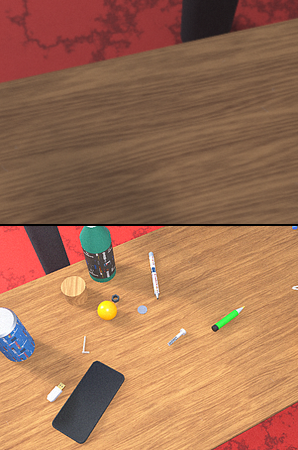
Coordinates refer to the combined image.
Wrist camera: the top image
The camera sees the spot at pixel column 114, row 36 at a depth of 43 inches.
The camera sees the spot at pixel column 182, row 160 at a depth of 15 inches.
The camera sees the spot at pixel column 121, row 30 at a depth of 43 inches.
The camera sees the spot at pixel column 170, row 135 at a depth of 15 inches.
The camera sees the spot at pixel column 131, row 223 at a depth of 14 inches.
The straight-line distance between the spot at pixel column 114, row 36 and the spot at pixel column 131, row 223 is 30 inches.
